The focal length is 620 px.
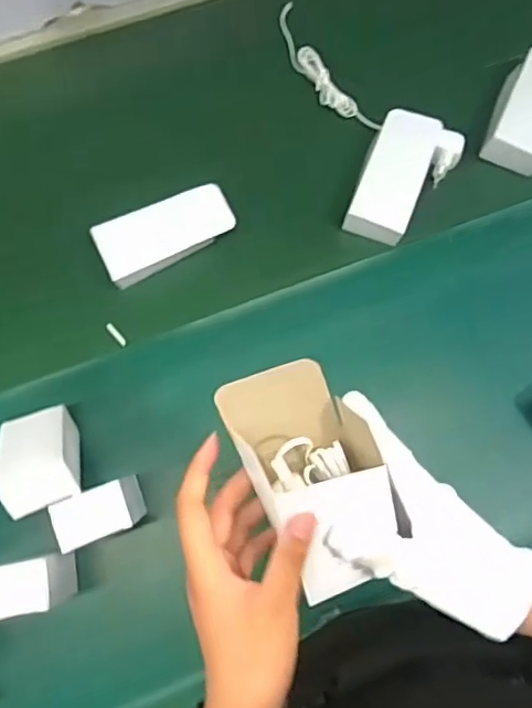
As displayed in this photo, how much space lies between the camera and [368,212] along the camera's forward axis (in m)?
0.673

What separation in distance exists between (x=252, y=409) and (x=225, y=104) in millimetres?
564

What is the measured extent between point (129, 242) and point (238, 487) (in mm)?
373

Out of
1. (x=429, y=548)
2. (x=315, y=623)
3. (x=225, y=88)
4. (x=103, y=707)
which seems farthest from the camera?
(x=225, y=88)

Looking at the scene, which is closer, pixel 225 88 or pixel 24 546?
pixel 24 546

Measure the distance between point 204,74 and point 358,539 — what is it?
0.649 meters

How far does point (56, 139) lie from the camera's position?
79.6 cm

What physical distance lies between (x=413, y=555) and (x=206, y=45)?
0.679m

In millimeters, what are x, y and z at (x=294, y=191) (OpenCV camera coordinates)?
(36, -206, 784)

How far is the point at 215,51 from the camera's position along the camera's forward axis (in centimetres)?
78.3

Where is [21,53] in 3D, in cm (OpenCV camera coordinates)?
(-30.2, -37.2, 77.0)

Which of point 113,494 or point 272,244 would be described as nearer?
point 113,494

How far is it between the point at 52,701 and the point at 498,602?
1.813 feet

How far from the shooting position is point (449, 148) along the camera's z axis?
68.9cm

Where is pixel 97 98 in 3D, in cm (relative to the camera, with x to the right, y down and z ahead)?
(-21.6, -32.9, 80.1)

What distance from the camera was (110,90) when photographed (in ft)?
2.633

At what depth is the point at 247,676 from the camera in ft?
1.065

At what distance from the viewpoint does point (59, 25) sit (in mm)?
772

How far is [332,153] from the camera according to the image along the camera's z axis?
2.476ft

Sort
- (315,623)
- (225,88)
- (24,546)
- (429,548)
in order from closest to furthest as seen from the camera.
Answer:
1. (429,548)
2. (315,623)
3. (24,546)
4. (225,88)

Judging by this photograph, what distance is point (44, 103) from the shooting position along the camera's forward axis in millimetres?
786

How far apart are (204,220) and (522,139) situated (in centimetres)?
36.6

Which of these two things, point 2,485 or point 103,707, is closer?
point 2,485
